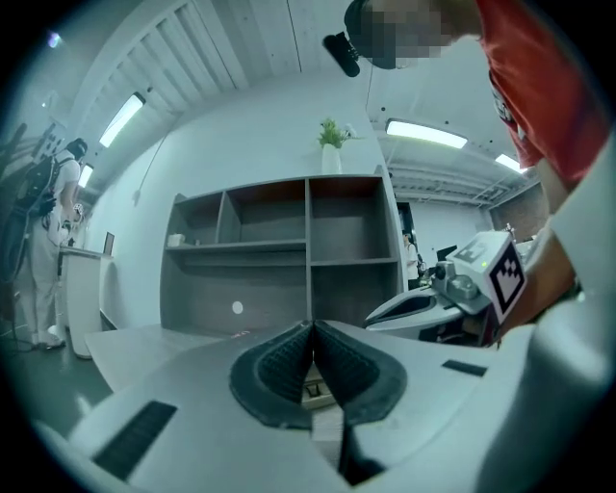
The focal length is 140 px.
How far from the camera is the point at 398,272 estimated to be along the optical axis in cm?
36.9

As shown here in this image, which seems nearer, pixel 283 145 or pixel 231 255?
pixel 231 255

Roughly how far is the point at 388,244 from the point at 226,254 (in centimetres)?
61.3

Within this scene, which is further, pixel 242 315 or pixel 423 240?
pixel 423 240

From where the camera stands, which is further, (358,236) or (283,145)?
(283,145)

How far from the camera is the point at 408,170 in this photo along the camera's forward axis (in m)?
2.197

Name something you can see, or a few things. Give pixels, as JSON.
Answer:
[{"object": "case", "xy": [315, 389]}]

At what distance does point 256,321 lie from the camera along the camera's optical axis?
0.503m

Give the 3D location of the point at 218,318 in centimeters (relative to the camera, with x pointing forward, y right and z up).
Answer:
(51.7, -38.4, -29.7)

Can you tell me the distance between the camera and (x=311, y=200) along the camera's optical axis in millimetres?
508

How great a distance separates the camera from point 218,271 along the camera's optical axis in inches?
21.90

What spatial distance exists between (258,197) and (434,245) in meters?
4.033

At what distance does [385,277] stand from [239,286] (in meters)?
0.546

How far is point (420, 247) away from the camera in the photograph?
2.964 meters

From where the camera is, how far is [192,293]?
54.9 centimetres

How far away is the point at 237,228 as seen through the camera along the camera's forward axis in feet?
1.826

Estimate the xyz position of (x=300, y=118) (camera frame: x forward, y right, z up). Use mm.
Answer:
(704, -56, 780)

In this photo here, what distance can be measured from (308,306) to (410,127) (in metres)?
2.023
